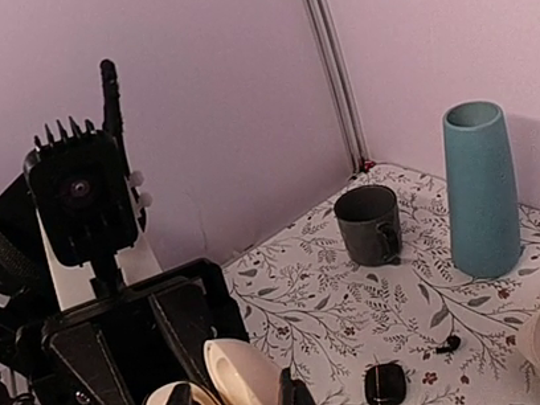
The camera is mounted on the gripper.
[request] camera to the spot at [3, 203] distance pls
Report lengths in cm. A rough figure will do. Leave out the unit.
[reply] 23
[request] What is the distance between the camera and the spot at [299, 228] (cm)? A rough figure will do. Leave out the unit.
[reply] 78
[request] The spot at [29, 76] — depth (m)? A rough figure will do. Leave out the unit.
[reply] 0.56
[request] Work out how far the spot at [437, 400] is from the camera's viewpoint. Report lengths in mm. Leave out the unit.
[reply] 428
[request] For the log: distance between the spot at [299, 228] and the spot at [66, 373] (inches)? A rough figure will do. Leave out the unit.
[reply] 25
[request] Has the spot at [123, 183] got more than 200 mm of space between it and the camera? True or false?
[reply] False
